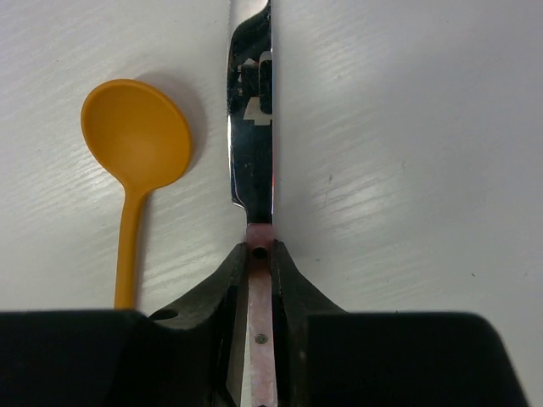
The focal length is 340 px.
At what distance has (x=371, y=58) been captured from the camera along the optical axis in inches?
4.90

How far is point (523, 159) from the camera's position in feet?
0.452

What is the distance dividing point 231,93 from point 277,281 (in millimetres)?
71

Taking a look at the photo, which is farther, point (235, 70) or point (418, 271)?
point (418, 271)

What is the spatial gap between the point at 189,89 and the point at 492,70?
11.6cm

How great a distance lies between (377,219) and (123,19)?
0.127m

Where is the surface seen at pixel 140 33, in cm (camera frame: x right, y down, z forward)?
(-4.8, -6.3, 12.1)

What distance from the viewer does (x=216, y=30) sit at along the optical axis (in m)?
0.121

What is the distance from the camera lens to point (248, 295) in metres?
0.132

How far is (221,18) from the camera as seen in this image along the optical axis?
0.392 feet

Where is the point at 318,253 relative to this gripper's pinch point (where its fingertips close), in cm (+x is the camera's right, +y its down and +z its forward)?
(2.6, 0.2, 0.3)

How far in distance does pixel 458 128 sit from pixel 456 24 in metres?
0.038

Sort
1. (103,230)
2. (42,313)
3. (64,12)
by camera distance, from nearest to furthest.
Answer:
(42,313) → (64,12) → (103,230)

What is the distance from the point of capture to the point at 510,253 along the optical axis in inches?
6.00

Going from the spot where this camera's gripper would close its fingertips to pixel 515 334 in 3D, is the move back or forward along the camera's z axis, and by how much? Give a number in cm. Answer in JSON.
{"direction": "forward", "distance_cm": 1.9}

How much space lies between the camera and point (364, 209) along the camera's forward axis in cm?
14.5

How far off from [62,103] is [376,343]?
0.144 m

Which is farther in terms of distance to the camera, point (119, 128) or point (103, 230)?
point (103, 230)

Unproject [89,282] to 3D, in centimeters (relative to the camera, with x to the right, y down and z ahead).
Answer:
(-8.7, 3.6, 15.8)

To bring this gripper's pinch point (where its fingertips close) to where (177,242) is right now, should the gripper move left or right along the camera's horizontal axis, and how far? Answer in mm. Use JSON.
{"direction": "left", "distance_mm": 38}

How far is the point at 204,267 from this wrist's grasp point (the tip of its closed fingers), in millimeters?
28

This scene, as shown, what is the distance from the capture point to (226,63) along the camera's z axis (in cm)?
12.5

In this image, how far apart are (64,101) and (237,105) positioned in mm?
68

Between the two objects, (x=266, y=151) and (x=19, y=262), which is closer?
(x=266, y=151)

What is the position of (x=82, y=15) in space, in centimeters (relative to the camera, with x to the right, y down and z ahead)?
(-6.8, -6.8, 11.9)

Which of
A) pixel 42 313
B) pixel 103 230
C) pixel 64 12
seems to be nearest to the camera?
pixel 42 313

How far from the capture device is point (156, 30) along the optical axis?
12.1 cm
